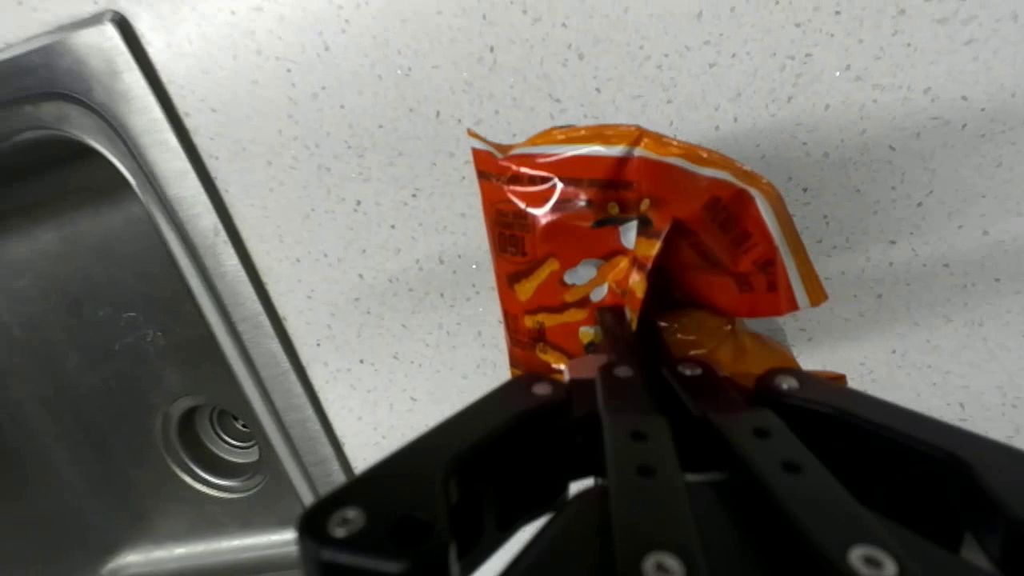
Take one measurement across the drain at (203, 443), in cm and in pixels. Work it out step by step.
Physical size ≈ 11.2 cm
Opposite edges: (160, 422), (265, 474)
Size in the image = √((265 − 160)² + (474 − 422)²) = 117 px
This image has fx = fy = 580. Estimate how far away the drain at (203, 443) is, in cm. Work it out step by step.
Distance = focal length × physical size ÷ size in the image = 580 × 11.2 ÷ 117 = 55.5 cm
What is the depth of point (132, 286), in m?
0.505
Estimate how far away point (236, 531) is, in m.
0.598
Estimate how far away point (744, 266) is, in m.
0.149
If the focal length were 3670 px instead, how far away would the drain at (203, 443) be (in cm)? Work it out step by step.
Distance = focal length × physical size ÷ size in the image = 3670 × 11.2 ÷ 117 = 351.3 cm
